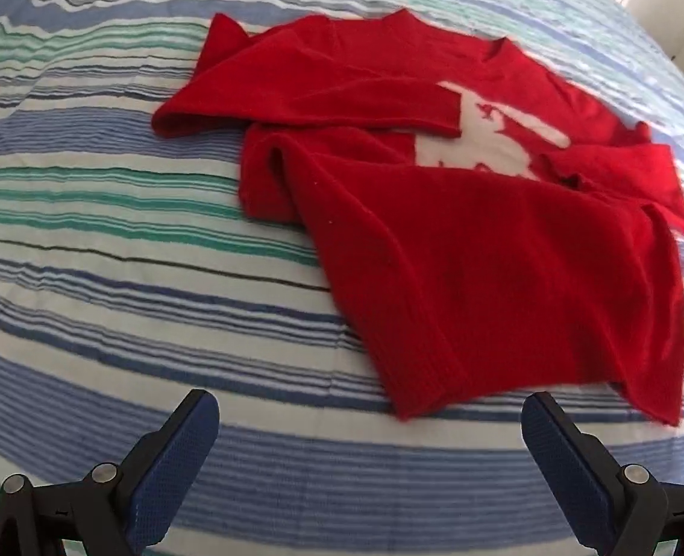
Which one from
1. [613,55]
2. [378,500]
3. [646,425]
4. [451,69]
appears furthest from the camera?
[613,55]

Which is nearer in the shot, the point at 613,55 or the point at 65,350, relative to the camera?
the point at 65,350

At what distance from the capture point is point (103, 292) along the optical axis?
0.566 feet

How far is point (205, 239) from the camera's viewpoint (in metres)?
0.195

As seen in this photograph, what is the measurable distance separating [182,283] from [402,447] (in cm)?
13.6

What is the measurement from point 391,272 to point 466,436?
8.9 cm

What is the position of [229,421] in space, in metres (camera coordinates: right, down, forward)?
(-0.052, 0.064, 0.154)

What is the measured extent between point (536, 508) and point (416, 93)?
303 millimetres

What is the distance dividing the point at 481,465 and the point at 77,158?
321 millimetres

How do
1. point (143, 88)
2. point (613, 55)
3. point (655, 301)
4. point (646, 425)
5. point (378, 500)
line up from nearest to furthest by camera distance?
point (378, 500), point (646, 425), point (655, 301), point (143, 88), point (613, 55)

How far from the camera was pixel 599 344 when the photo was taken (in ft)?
0.605

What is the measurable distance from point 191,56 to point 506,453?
0.382m

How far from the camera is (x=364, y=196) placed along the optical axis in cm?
19.6

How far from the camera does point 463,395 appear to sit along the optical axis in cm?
17.2

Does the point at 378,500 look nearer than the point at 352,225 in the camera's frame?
Yes

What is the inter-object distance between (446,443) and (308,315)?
0.092 m

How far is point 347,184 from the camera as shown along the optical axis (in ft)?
0.649

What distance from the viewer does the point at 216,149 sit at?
0.228 m

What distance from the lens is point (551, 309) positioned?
192 mm

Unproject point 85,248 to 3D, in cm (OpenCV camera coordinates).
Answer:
(-15.2, -1.8, 18.2)

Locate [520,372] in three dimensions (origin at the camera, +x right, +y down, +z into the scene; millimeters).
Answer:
(96, 51, 180)

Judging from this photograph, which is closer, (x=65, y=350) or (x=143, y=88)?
(x=65, y=350)

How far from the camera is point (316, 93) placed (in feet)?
0.833
